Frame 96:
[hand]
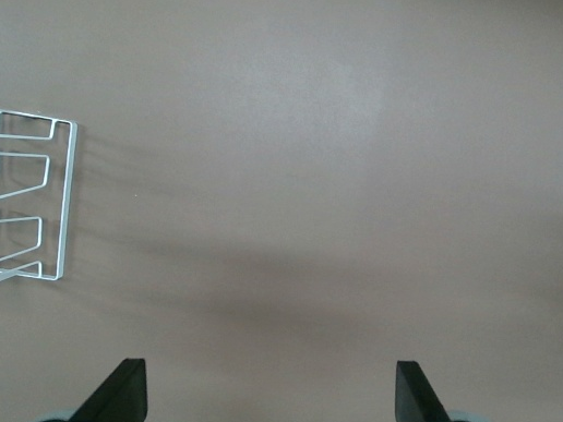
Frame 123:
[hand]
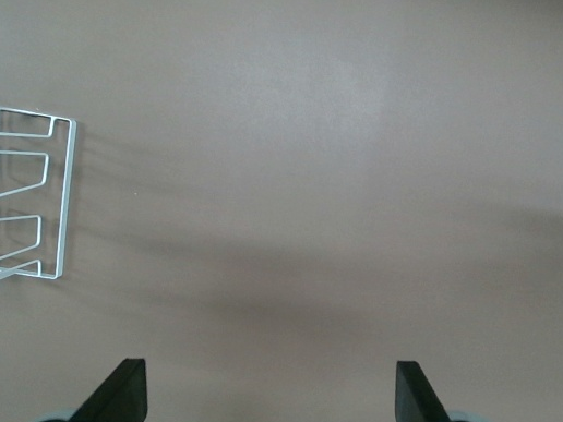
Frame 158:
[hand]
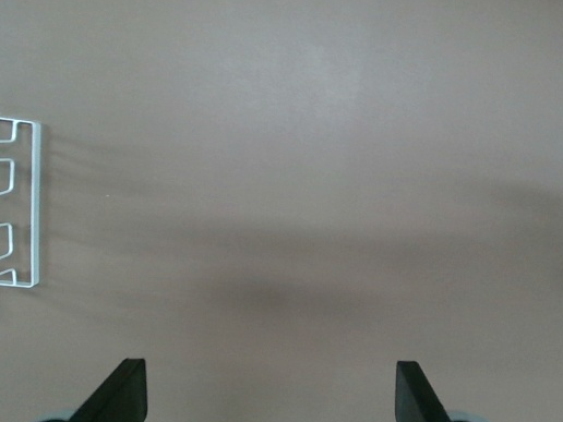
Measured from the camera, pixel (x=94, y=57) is 21.7 inches away.
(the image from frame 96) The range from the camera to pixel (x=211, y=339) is 24.5 inches.
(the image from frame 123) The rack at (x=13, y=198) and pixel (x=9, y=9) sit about 10.0 inches from each other.
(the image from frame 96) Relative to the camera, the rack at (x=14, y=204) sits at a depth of 24.1 inches.
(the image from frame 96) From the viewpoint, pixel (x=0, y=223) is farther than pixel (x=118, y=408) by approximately 19.2 inches.
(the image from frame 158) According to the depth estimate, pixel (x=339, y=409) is 24.1 inches from the camera.
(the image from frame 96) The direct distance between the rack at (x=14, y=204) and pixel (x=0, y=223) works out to 1.4 inches.
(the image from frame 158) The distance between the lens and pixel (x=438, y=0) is 20.3 inches.
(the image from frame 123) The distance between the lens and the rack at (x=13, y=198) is 23.9 inches.
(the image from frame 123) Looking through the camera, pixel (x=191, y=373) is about 24.8 inches away.
